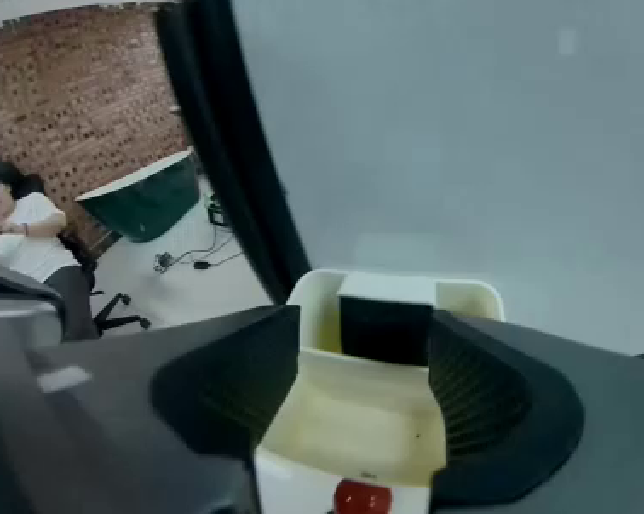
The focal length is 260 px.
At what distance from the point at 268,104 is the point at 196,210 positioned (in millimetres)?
2827

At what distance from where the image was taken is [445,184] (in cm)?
11.3

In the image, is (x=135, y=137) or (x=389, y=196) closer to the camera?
(x=389, y=196)

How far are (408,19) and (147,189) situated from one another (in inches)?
109.98

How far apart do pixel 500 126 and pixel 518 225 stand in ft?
0.190

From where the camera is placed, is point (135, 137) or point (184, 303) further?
point (135, 137)

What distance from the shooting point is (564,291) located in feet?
0.438

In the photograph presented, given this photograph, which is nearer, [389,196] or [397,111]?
[397,111]

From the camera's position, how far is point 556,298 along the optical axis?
0.139 metres

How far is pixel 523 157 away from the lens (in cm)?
8.8

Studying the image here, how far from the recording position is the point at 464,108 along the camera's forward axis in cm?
8.4

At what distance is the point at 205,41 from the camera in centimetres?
9.2

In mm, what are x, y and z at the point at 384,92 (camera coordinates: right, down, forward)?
(26, -69, 92)

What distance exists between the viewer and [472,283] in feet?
0.475

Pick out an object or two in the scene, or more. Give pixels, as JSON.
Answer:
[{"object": "black eraser", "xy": [385, 329]}, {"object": "red-capped marker", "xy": [362, 502]}, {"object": "cream whiteboard box", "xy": [353, 424]}]

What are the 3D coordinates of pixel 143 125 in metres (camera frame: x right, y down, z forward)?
(-2.231, -1.442, 2.581)

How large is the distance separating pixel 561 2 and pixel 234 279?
1.838 meters

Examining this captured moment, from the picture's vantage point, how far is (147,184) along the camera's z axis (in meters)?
2.209
